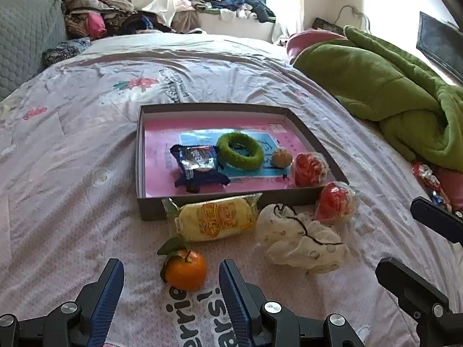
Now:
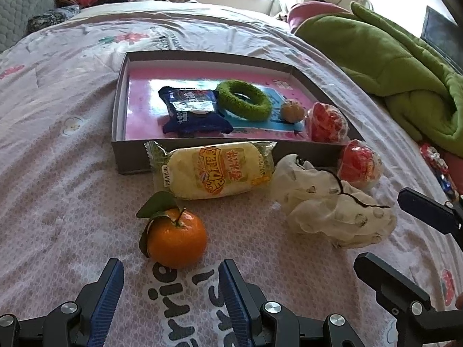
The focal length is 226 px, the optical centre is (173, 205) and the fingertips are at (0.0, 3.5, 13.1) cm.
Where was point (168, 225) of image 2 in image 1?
[180, 261]
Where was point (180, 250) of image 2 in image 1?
[188, 277]
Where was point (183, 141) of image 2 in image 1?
[190, 197]
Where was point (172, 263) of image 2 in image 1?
[182, 287]
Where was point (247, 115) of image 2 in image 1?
[242, 167]
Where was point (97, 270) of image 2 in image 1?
[129, 291]
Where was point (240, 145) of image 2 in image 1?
[232, 200]
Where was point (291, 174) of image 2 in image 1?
[269, 221]
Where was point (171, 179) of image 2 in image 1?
[182, 227]
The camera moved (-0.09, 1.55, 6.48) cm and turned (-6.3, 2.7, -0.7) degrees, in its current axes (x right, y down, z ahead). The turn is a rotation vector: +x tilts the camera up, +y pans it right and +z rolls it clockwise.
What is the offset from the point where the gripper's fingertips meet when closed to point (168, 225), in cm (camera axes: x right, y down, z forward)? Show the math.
In image 1: (180, 261)
Lens distortion: too large to triangulate
Depth by eye ≈ 13.5 cm
Right of the camera = (x − centre x) × depth ÷ focal length = (168 − 173) × 13.5 ÷ 226 = -0.3 cm
Down from the camera = (y − centre y) × depth ÷ focal length = (225 − 205) × 13.5 ÷ 226 = 1.2 cm
Offset = (right, down, depth) − fingertips = (-0.3, 1.2, 13.5) − (0.0, 3.5, 13.1) = (-0.3, -2.3, 0.4) cm
Between the fingers? no
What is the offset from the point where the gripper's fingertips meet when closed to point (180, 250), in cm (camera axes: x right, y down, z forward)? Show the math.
In image 1: (188, 277)
Lens distortion: small
With the camera's turn undone = (188, 277) rotated by (6.3, -2.7, 0.7) degrees = (176, 250)
Parallax in x = 176 − 180 = -4 px, too small to triangulate
Depth by eye ≈ 13.2 cm
Right of the camera = (x − centre x) × depth ÷ focal length = (180 − 173) × 13.2 ÷ 226 = 0.4 cm
Down from the camera = (y − centre y) × depth ÷ focal length = (250 − 205) × 13.2 ÷ 226 = 2.6 cm
Offset = (right, down, depth) − fingertips = (0.4, 2.6, 13.2) − (0.0, 3.5, 13.1) = (0.4, -0.9, 0.1) cm
Between the fingers? yes
